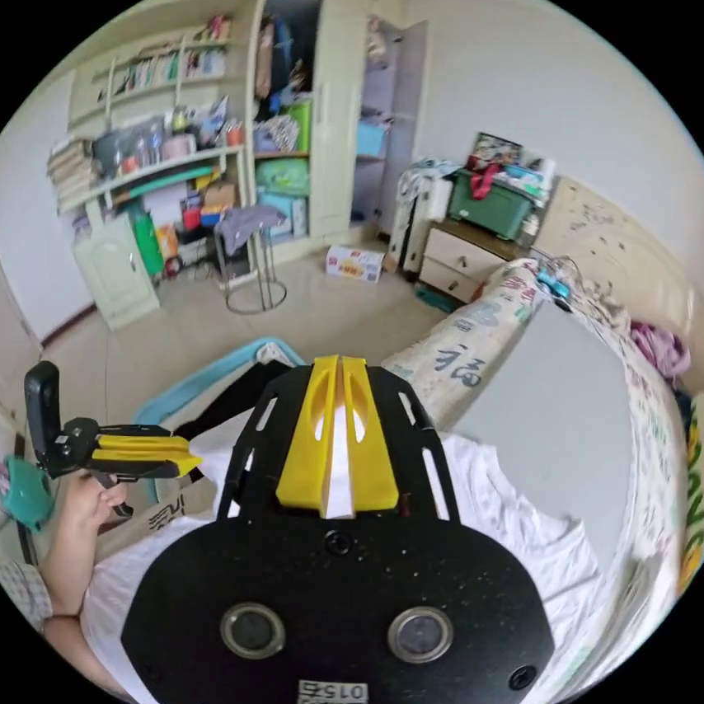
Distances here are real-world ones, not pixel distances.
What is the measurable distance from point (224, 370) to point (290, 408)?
739 millimetres

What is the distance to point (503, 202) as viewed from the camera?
112.3 centimetres

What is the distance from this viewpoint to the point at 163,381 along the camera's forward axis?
0.95 metres

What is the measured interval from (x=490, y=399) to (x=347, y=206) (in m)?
2.15

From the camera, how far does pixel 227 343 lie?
3.869 ft

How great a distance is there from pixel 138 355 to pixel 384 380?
161.9 cm

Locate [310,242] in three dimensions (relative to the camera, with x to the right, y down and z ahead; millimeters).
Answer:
(-368, -996, 1961)

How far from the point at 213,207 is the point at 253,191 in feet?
0.99

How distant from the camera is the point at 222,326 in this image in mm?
1272

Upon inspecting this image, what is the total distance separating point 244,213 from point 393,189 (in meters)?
1.64

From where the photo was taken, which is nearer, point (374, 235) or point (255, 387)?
point (255, 387)

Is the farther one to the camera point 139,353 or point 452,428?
point 139,353

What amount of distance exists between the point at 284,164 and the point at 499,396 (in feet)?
6.47

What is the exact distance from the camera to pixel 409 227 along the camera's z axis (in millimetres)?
1551

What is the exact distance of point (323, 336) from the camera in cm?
128.5

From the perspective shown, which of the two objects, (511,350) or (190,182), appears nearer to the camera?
(511,350)

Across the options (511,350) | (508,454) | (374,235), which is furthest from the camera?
(374,235)

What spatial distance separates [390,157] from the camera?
1.80 meters

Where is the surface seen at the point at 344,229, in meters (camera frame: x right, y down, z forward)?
(-0.065, -1.211, 2.122)

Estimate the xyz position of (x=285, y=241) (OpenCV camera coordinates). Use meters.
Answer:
(-0.553, -0.940, 1.801)

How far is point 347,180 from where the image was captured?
1752mm

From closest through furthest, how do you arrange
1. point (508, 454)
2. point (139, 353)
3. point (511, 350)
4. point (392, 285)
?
point (508, 454), point (511, 350), point (139, 353), point (392, 285)

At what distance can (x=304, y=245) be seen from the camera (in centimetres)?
193.3
